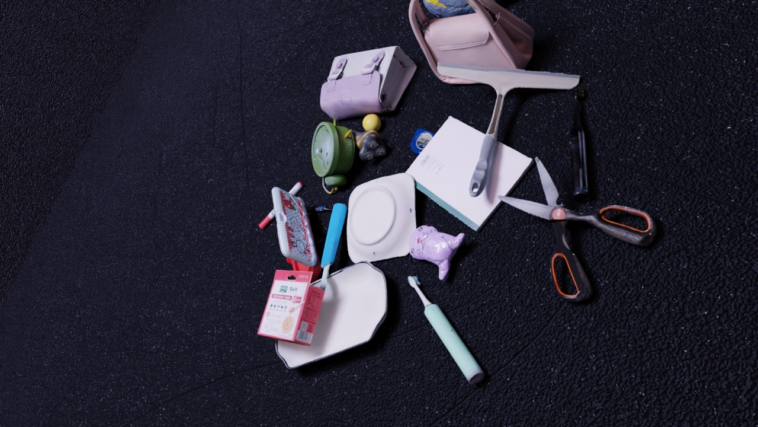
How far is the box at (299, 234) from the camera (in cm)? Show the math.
Edge pixels: (293, 195), (311, 281)
Physical size across the line of sight ≈ 18.0 cm
Size in pixels = √((311 - 293)² + (281 - 195)²) = 88 px
Focal length ≈ 540 px
Depth = focal length × physical size / size in pixels = 540 × 18.0 / 88 = 110.5 cm
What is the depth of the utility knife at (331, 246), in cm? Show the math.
Edge pixels: (341, 203), (320, 287)
Physical size across the line of sight ≈ 16.9 cm
Size in pixels = √((341 - 320)² + (287 - 203)²) = 87 px
Depth = focal length × physical size / size in pixels = 540 × 16.9 / 87 = 104.9 cm
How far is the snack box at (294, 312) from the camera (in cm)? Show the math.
Edge pixels: (301, 271), (284, 340)
Physical size across the line of sight ≈ 13.3 cm
Size in pixels = √((301 - 284)² + (340 - 271)²) = 71 px
Depth = focal length × physical size / size in pixels = 540 × 13.3 / 71 = 101.2 cm
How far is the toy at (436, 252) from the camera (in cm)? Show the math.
Edge pixels: (463, 233), (442, 280)
Physical size across the line of sight ≈ 8.8 cm
Size in pixels = √((463 - 442)² + (280 - 233)²) = 51 px
Depth = focal length × physical size / size in pixels = 540 × 8.8 / 51 = 93.2 cm
